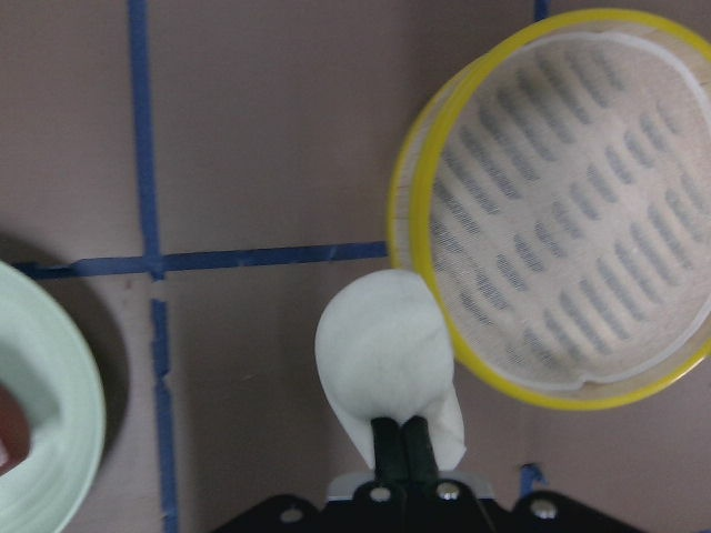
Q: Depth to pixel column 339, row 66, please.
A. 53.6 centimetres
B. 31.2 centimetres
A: B
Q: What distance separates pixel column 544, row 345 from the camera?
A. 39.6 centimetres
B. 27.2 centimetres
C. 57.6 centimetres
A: B
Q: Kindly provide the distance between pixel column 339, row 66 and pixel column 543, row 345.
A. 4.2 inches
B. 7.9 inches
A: B
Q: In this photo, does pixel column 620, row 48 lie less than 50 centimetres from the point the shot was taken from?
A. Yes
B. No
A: A
